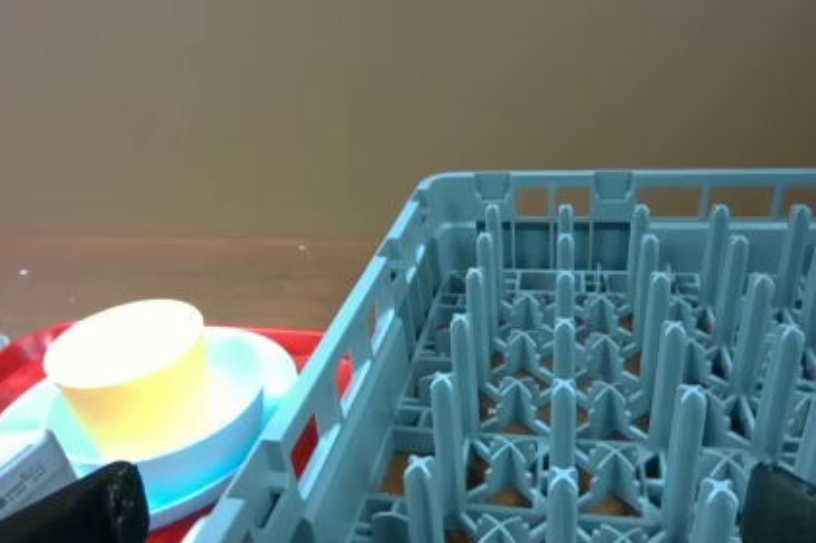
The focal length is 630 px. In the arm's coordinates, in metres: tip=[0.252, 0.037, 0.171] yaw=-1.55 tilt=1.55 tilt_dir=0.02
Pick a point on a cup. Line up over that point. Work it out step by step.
Cup: at (126, 364)
Where the gripper would land: below the picture
Error right in the picture ≈ -0.165 m
Error up in the picture ≈ 0.185 m
Picture right, in the arm's axes = (cos(yaw), sin(yaw)) = (cos(-1.55), sin(-1.55)) = (0.021, -1.000)
Picture up, in the arm's axes = (-sin(yaw), cos(yaw)) = (1.000, 0.021)
Move = error right · picture right + error up · picture up = -0.165 · (0.021, -1.000) + 0.185 · (1.000, 0.021) = (0.182, 0.169) m
Target = tip + move = (0.252, 0.037) + (0.182, 0.169) = (0.434, 0.206) m
Distance to move = √(0.182² + 0.169²) = 0.248 m
Lined up before the move (within 0.02 m)? 0.248 ≥ 0.02, so no
